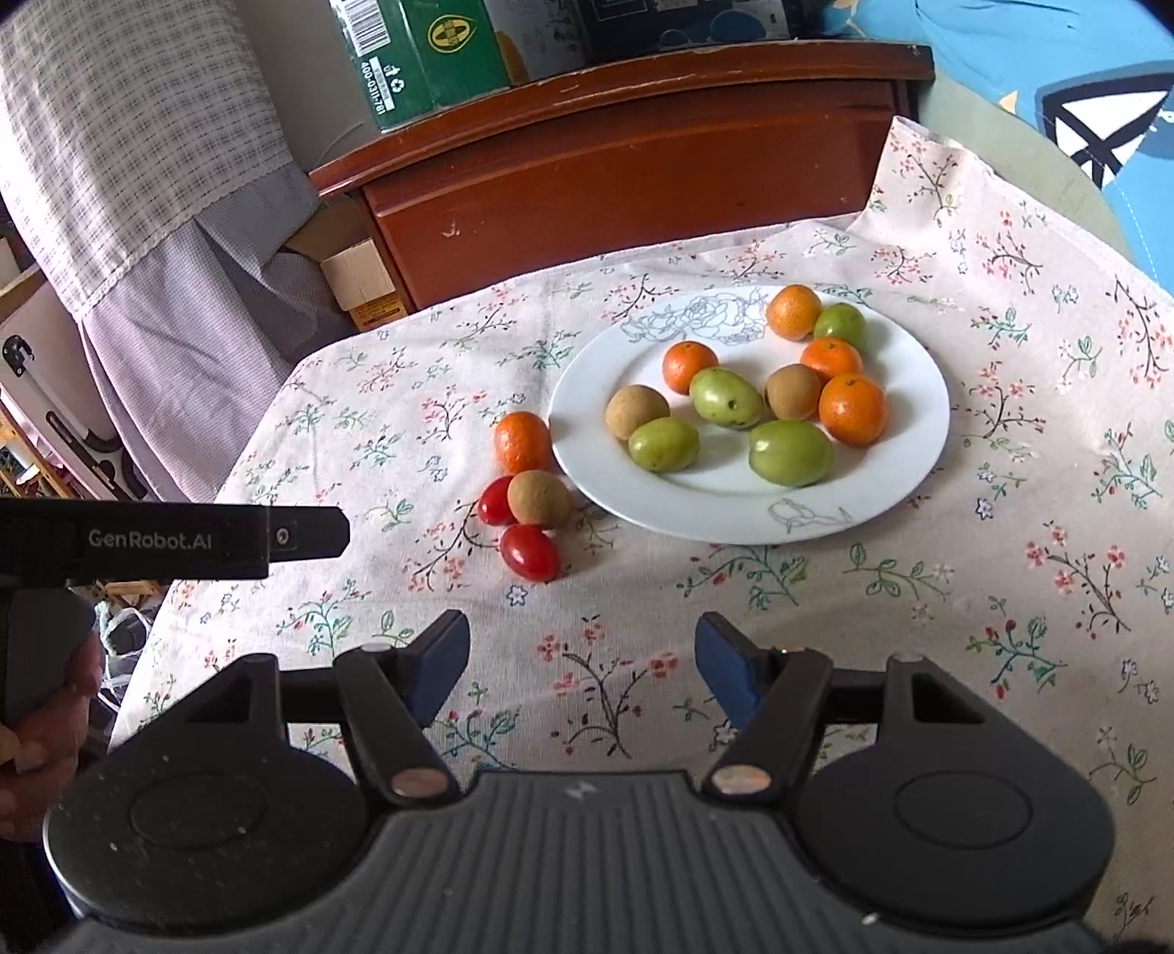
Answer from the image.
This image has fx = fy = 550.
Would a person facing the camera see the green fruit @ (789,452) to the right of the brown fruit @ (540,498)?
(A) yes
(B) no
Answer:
B
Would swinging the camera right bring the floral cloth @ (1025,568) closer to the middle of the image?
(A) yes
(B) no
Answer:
A
